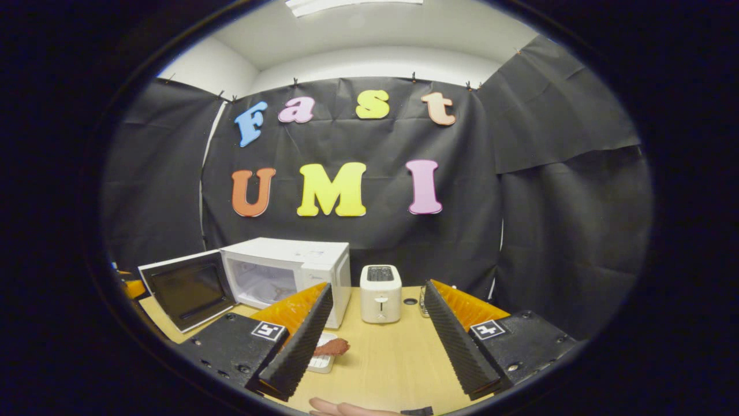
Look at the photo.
Depth reading at the toaster seen at (380, 293), in centimeters? ~49.2 centimetres
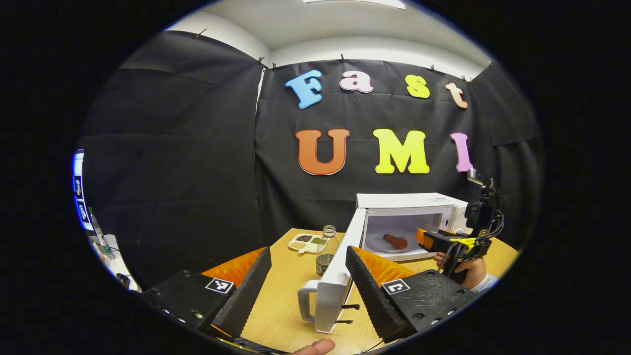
Depth reading at the spot at pixel (249, 140), in centimeters? ~81.2 centimetres
